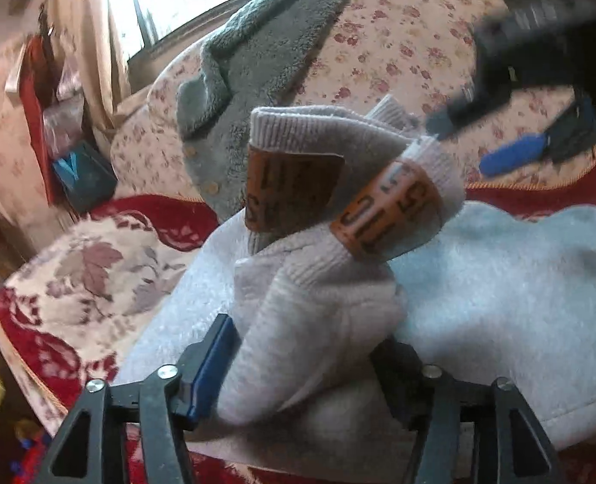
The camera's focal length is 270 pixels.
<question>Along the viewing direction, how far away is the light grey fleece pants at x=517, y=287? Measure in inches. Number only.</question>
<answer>6</answer>
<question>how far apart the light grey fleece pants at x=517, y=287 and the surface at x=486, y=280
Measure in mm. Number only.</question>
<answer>27</answer>
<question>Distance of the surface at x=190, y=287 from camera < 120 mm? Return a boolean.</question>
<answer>False</answer>
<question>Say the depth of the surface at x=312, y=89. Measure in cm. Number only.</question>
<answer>48</answer>
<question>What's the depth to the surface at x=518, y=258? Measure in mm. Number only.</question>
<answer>161</answer>
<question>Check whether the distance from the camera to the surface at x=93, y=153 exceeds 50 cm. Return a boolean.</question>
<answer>True</answer>
